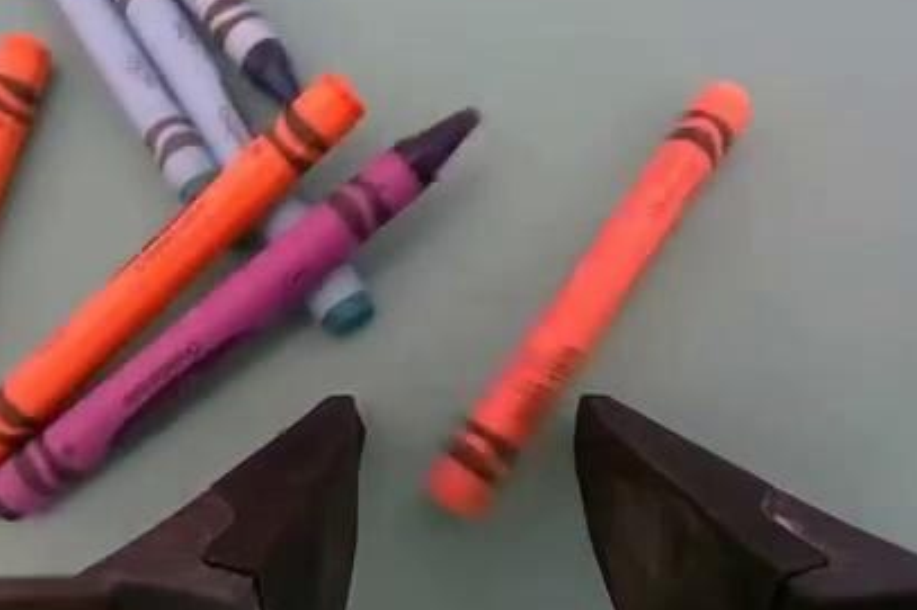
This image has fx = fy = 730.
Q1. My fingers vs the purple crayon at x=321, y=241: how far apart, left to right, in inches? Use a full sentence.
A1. The left/right displacement of the purple crayon at x=321, y=241 relative to the tool tip is 0.9 in left.

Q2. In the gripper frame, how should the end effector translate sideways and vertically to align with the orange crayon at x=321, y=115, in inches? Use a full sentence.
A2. The in-plane displacement from the gripper axis to the orange crayon at x=321, y=115 amounts to 0.9 in left and 1.8 in up.

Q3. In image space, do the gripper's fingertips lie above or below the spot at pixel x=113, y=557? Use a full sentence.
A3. In the 2D image, the gripper's fingertips are above the spot at pixel x=113, y=557.

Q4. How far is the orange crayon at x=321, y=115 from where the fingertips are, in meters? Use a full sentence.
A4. The Euclidean distance from the gripper fingertips to the orange crayon at x=321, y=115 is 0.052 m.

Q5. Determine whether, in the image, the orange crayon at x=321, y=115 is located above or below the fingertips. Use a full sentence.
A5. In the image, the orange crayon at x=321, y=115 is above the fingertips.

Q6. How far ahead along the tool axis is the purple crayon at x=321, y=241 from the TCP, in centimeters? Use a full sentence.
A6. Ignoring sideways offset, the purple crayon at x=321, y=241 is ahead of the fingertips along the gripper's pointing direction by 0.7 cm.

